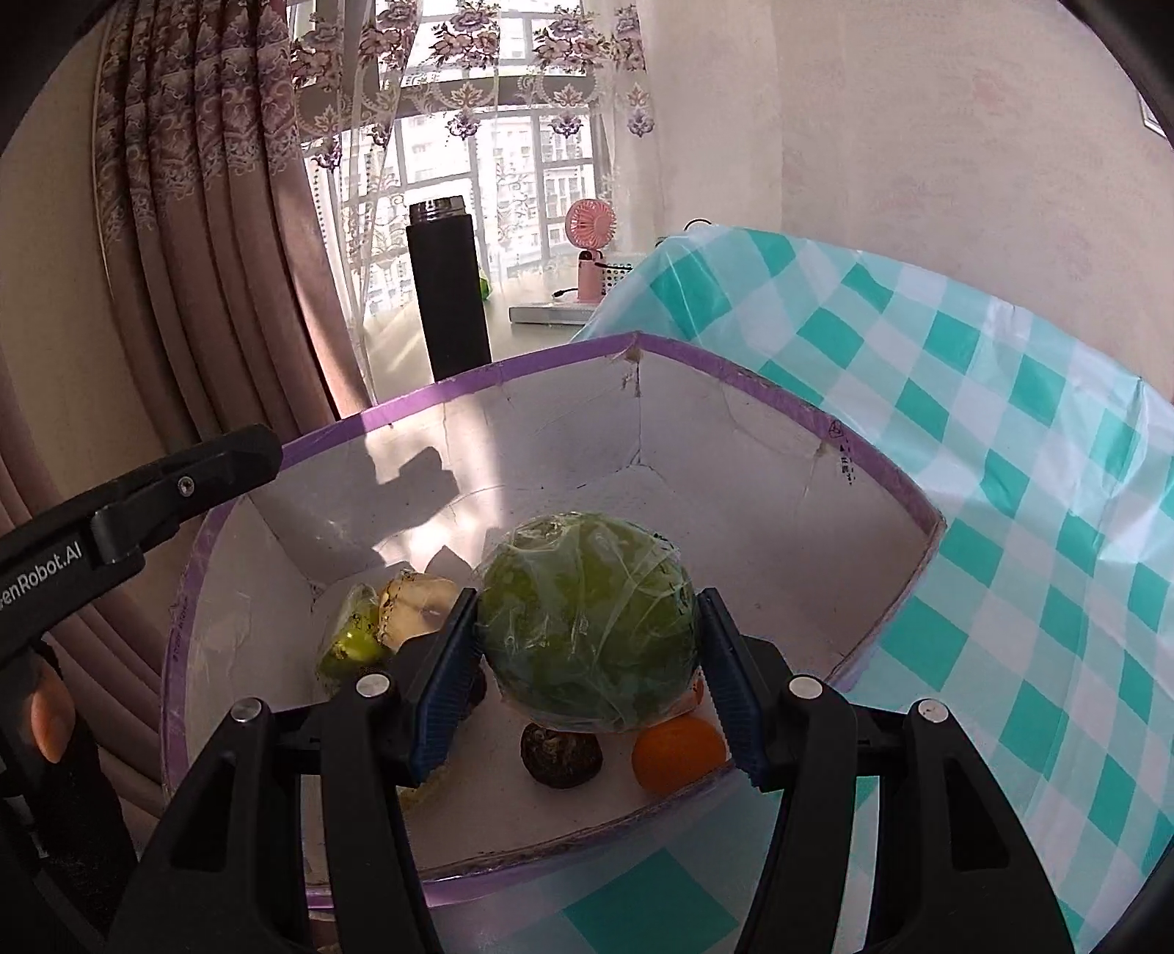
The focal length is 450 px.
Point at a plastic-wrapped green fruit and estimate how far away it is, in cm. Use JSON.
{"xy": [585, 617], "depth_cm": 9.4}
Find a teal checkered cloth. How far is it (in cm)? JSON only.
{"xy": [968, 428], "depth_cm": 32.8}
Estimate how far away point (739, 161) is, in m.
0.66
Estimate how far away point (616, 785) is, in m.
0.18
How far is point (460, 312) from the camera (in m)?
0.41
